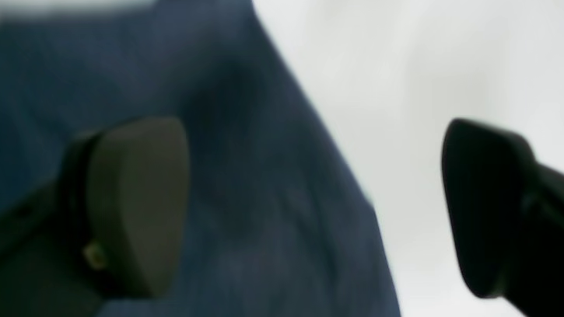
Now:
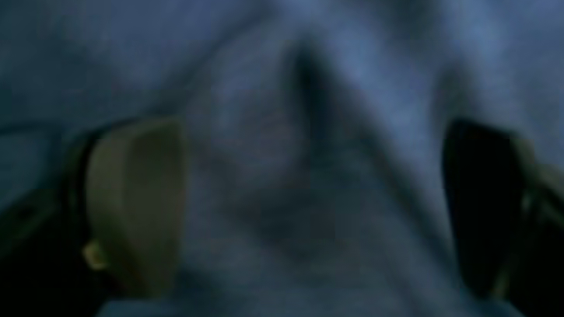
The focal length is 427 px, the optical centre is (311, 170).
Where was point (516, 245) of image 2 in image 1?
on the gripper
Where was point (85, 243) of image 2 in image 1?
on the gripper
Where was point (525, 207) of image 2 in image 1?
on the gripper
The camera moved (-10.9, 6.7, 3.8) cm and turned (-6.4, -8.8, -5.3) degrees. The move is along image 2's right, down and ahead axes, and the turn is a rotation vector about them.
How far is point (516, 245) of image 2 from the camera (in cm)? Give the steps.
Same point in image 1: it moves with the camera, so can't triangulate
Depth ≈ 7.4 cm
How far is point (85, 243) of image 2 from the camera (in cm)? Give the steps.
Same point in image 1: it moves with the camera, so can't triangulate
Depth ≈ 7.4 cm
